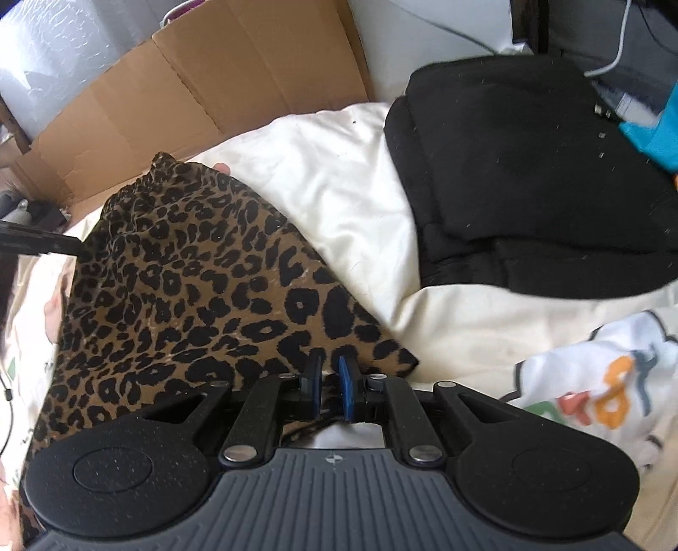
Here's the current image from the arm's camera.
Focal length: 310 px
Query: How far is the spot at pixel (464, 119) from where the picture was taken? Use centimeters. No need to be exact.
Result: 22 centimeters
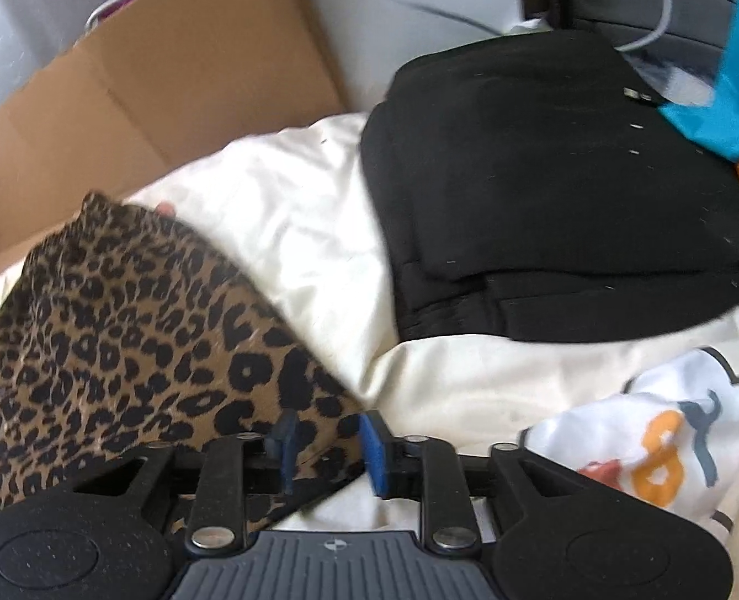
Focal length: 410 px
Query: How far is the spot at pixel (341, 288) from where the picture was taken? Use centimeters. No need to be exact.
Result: 23 centimeters
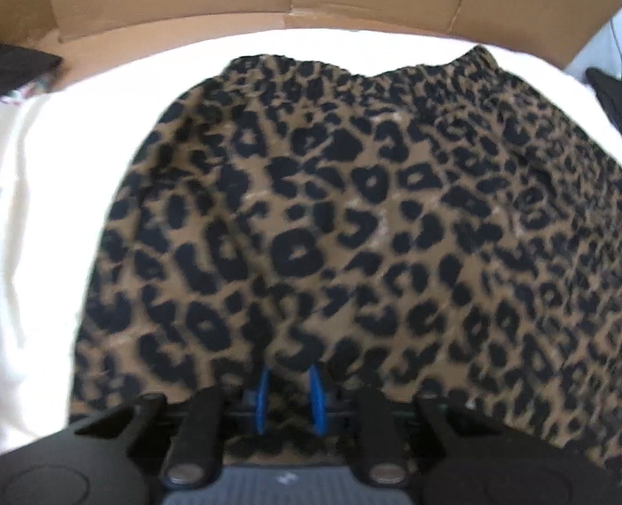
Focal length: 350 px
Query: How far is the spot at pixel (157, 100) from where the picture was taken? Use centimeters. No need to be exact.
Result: 21 centimeters
